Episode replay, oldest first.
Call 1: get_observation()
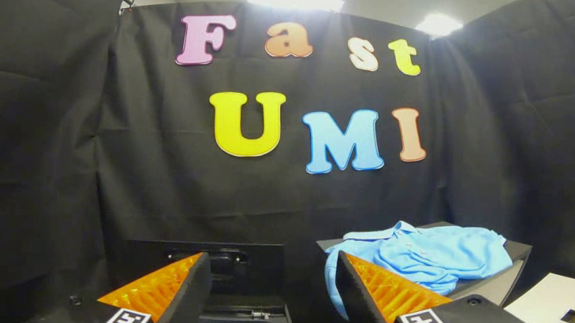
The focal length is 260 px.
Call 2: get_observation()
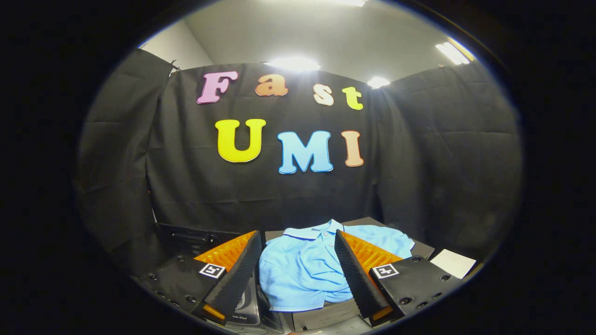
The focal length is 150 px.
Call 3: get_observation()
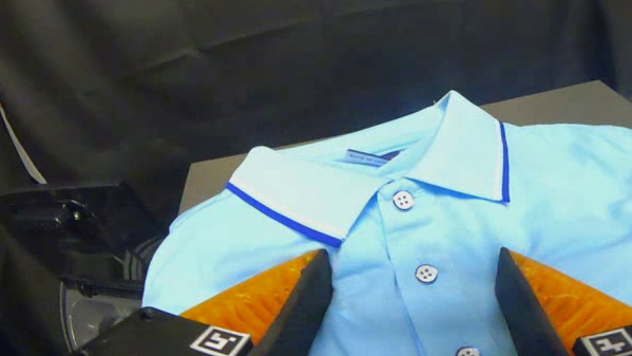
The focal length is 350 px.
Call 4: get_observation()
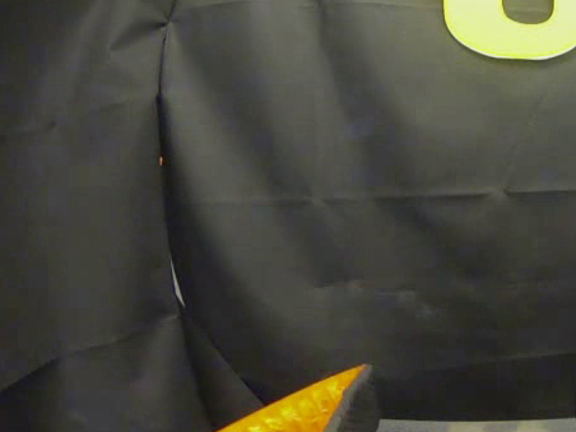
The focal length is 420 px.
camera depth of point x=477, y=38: 62.1 centimeters
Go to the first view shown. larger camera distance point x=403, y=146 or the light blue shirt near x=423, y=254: point x=403, y=146
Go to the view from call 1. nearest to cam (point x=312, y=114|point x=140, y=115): point x=140, y=115
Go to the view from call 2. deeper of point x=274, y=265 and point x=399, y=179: point x=399, y=179
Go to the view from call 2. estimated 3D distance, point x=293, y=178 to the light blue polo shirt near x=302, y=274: 77.1 centimeters
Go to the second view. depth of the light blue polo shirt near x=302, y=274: 20.6 centimeters
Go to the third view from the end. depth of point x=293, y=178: 95.8 centimeters
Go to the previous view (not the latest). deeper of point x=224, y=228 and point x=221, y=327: point x=224, y=228
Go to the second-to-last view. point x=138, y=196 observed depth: 88.9 centimeters
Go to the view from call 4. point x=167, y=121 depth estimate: 67.6 centimeters
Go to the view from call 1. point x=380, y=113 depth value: 116.7 centimeters
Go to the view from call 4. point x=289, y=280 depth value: 73.7 centimeters
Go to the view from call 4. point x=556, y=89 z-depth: 58.1 centimeters
